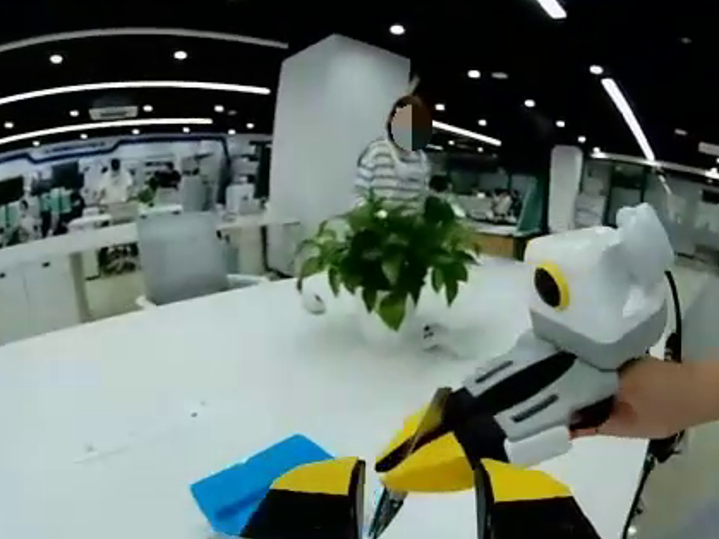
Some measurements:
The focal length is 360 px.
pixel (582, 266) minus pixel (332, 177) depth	-108.3in
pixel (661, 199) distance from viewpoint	157.5in
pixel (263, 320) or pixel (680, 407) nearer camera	pixel (680, 407)
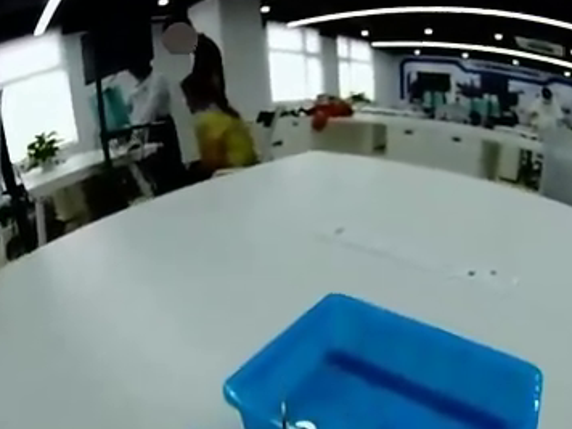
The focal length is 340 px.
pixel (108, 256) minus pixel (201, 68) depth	-60.5in
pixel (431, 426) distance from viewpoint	7.0in
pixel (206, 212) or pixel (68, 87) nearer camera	pixel (206, 212)
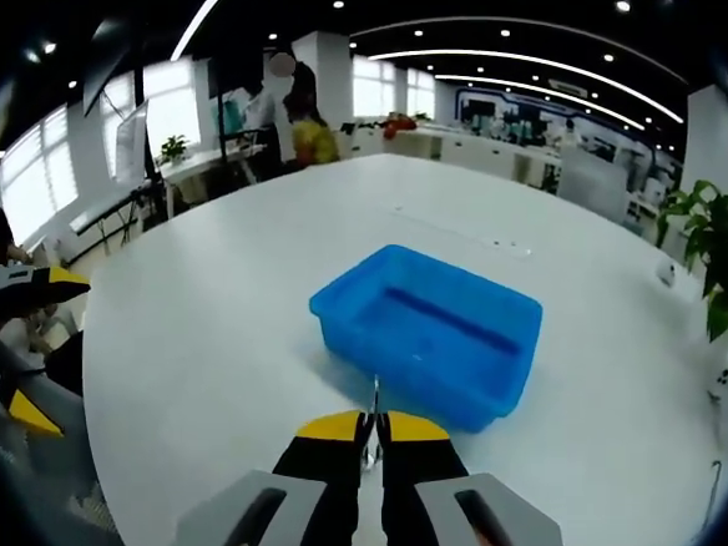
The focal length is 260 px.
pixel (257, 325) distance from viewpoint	9.9in
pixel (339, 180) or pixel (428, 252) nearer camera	pixel (428, 252)
